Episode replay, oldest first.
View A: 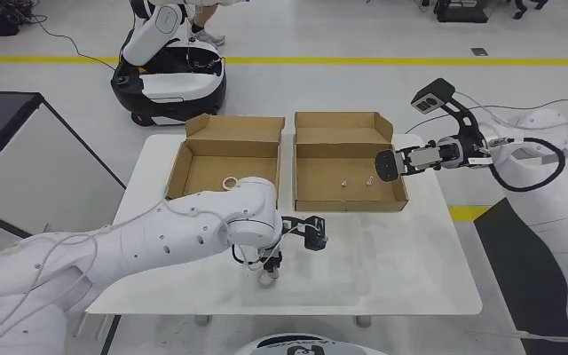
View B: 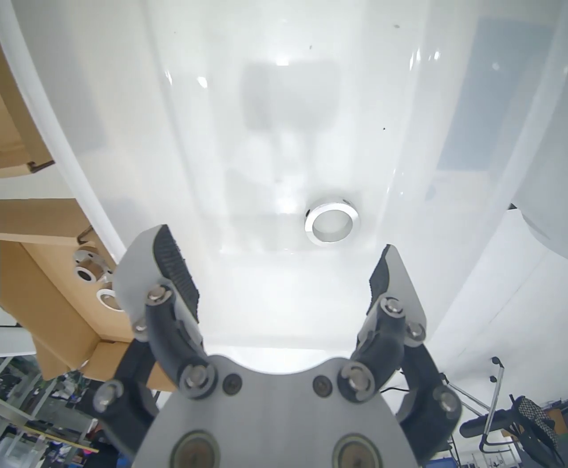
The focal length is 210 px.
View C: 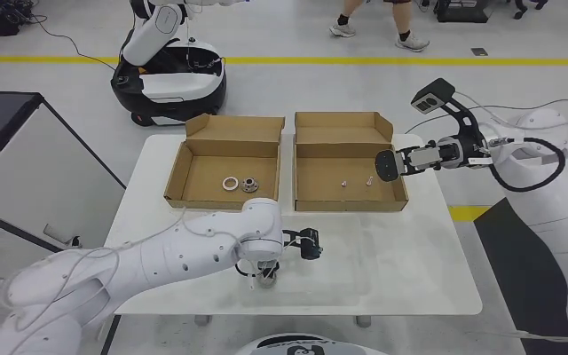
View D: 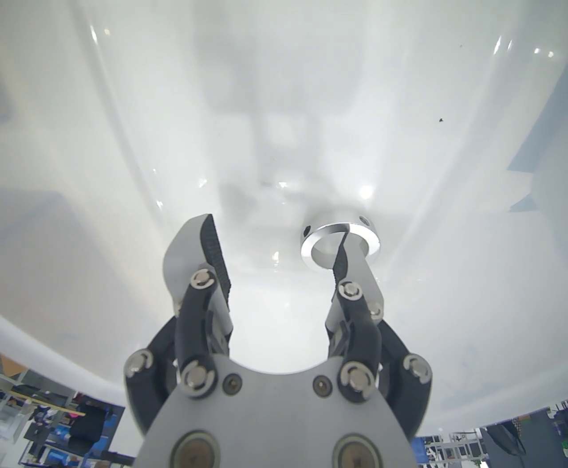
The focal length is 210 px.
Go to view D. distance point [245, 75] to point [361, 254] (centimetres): 10
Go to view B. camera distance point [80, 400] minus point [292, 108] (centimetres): 231
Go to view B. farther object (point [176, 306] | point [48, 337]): point [48, 337]
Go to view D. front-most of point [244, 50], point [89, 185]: point [244, 50]
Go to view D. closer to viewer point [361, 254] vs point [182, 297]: point [182, 297]
